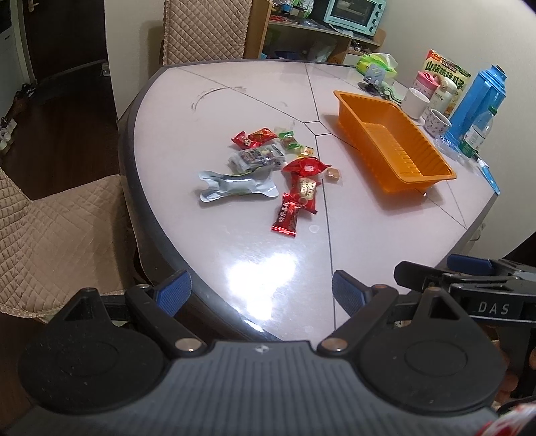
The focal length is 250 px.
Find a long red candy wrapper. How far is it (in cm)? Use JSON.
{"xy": [285, 223], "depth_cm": 33.7}
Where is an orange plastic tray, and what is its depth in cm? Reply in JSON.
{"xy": [399, 155], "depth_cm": 52.1}
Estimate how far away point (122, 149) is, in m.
0.375
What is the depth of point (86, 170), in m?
1.191
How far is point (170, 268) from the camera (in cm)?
28.2
